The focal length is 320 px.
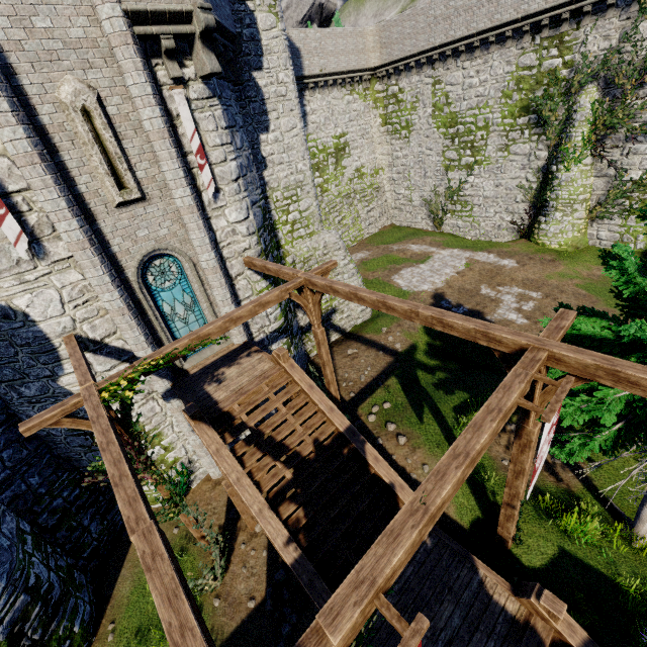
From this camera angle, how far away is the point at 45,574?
8.84 m

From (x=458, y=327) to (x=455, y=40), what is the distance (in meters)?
25.9

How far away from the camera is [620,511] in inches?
358

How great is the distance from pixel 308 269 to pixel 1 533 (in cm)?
1449

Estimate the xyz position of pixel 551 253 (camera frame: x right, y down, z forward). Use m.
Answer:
(15.83, -4.88, 22.47)

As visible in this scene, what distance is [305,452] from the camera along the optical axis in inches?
345

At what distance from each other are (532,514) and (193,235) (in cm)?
1260

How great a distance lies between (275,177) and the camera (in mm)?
15367

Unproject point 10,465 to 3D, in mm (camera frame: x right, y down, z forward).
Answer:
(-9687, 4397, 10016)

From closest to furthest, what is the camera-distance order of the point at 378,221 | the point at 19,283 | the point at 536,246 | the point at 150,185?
the point at 19,283, the point at 150,185, the point at 536,246, the point at 378,221

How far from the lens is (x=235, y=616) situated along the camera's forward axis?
9.37 m

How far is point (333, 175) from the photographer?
27.9m

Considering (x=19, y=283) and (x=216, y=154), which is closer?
(x=19, y=283)

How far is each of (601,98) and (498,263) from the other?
10.2 metres

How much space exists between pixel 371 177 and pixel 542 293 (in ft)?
62.1

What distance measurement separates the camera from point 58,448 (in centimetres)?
1099

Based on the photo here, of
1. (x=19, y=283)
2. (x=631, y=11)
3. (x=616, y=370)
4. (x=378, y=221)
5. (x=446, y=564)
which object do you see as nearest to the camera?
(x=616, y=370)

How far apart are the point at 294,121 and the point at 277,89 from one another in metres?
1.44

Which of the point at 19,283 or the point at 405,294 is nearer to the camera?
the point at 19,283

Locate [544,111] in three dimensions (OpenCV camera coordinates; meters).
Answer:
(14.03, -13.45, 20.55)

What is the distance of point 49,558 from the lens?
371 inches

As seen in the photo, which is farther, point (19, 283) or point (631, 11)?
point (631, 11)

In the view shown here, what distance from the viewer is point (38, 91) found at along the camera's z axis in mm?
7211
